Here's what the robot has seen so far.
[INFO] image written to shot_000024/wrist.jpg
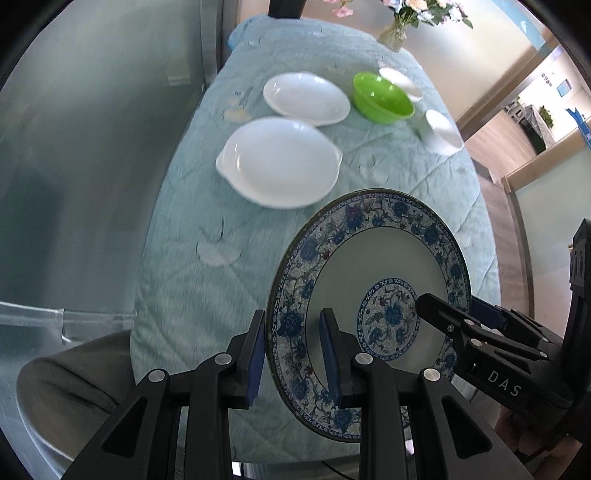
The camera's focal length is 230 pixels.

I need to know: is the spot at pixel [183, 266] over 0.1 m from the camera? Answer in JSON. {"estimate": true}
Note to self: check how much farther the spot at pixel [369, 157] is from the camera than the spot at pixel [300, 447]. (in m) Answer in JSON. {"estimate_m": 0.117}
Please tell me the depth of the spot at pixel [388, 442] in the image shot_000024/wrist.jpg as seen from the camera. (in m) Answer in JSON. {"estimate_m": 0.040}
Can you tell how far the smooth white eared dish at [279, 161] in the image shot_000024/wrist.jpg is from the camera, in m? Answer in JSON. {"estimate_m": 0.281}
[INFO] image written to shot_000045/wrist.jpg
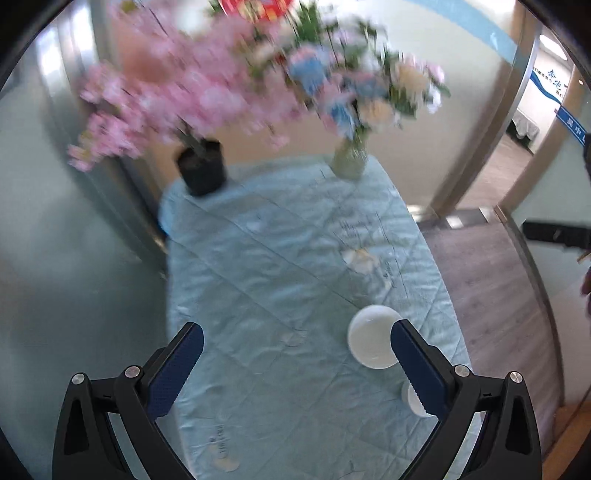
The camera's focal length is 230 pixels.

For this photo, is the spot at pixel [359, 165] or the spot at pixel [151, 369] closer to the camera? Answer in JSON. {"estimate": "spot at pixel [151, 369]"}
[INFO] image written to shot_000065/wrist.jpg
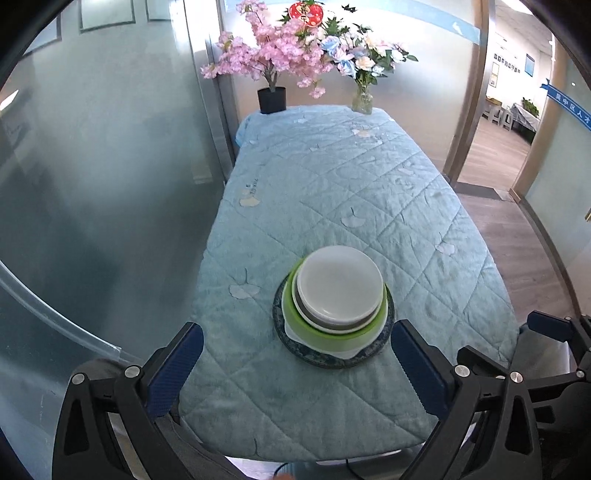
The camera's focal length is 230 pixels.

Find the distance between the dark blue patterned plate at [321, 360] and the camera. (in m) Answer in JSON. {"estimate_m": 0.275}
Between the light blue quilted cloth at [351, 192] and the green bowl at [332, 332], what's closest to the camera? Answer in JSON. {"estimate": "green bowl"}
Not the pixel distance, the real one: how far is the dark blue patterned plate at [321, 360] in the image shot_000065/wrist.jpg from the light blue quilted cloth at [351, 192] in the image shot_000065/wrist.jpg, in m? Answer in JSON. {"estimate_m": 0.361}
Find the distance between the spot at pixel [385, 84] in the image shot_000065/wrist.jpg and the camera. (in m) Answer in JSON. {"estimate_m": 0.814}
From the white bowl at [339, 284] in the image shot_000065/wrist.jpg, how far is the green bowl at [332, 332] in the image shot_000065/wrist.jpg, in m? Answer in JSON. {"estimate_m": 0.056}
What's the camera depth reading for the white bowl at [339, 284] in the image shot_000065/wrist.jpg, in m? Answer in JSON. {"estimate_m": 0.258}
